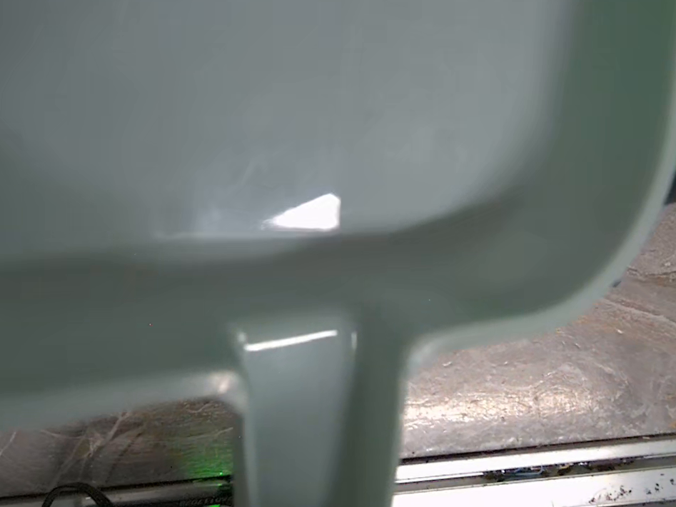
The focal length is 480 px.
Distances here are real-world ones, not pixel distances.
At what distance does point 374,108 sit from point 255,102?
17 mm

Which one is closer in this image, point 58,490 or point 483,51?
point 483,51

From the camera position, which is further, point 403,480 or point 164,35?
point 403,480

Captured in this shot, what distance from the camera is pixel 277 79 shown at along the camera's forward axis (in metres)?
0.06

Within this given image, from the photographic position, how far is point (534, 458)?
34.5 cm

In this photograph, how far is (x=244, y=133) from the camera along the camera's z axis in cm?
6.4

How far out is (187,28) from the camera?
2.32 inches

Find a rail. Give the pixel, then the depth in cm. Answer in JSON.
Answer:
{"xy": [634, 488], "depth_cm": 34.9}

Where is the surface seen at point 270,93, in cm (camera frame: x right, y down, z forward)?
(-0.9, -2.0, 6.4)

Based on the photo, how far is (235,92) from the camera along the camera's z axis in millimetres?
63

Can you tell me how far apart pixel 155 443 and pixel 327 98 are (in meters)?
0.32

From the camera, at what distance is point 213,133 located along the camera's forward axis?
63 millimetres

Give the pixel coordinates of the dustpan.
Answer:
(77, 88)

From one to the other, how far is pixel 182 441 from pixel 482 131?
1.037 feet

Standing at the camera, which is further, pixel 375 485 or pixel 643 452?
pixel 643 452

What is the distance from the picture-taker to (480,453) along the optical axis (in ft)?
1.12

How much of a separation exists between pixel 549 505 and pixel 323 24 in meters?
0.37

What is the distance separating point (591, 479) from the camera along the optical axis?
34.7 centimetres

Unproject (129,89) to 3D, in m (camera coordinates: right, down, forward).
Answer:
(-0.026, -0.019, 0.059)
